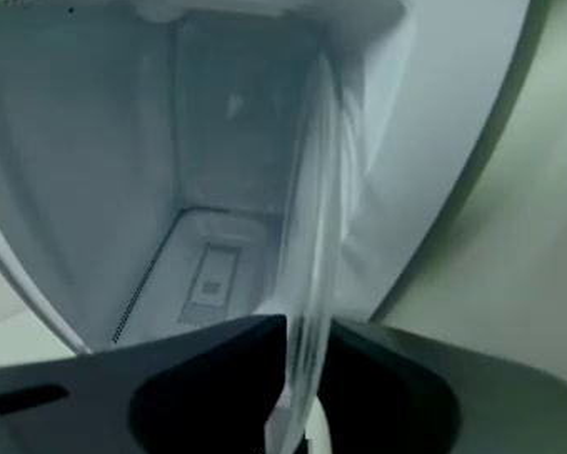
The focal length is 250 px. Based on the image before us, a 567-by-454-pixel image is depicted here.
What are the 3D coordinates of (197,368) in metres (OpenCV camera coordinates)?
(-0.024, 0.039, 0.065)

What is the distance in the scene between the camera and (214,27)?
0.210 meters

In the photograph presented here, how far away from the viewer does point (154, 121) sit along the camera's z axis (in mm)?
254

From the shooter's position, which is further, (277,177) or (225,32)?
(277,177)

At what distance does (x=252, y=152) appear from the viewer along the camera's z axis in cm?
32.6

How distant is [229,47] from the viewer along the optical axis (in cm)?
22.6

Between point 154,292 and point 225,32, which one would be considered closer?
point 225,32

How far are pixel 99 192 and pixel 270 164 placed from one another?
21.3 cm

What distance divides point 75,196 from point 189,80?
176 mm

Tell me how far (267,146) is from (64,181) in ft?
0.761

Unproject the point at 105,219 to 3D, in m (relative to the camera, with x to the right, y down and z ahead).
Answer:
(-0.171, -0.003, 0.216)

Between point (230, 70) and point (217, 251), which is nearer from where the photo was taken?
point (230, 70)

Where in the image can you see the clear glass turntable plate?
(322, 199)

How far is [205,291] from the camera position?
1.025 ft

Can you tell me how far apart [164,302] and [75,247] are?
0.437 feet

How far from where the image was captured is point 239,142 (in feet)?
1.032

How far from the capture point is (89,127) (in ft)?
0.538

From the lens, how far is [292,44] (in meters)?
0.224
